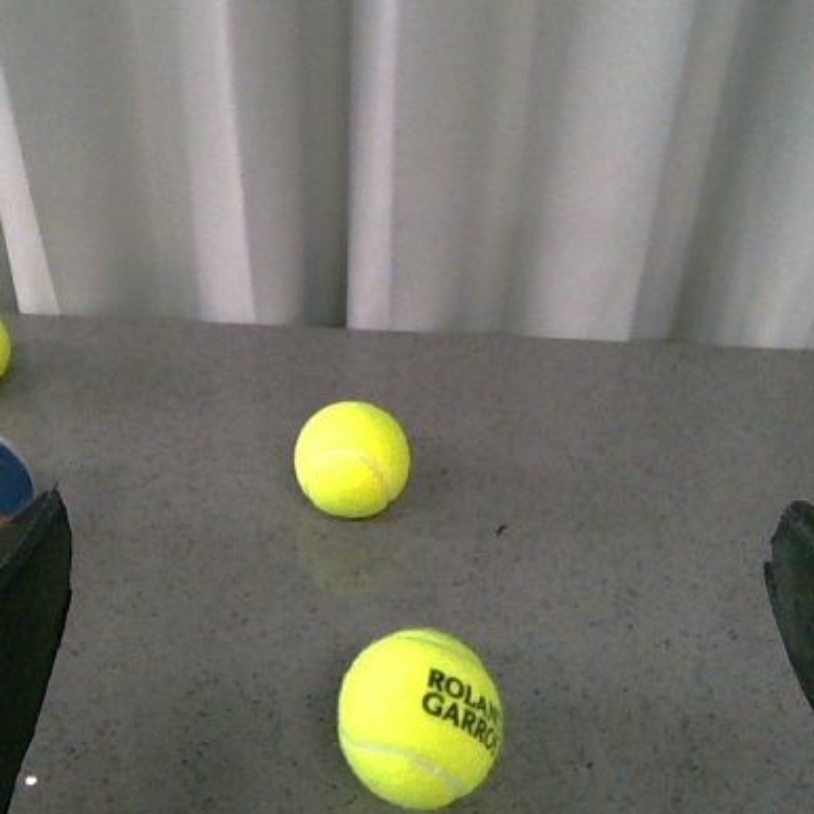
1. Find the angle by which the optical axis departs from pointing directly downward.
55 degrees
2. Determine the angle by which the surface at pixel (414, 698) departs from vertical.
71 degrees
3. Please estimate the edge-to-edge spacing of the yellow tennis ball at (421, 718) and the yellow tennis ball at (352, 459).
124 mm
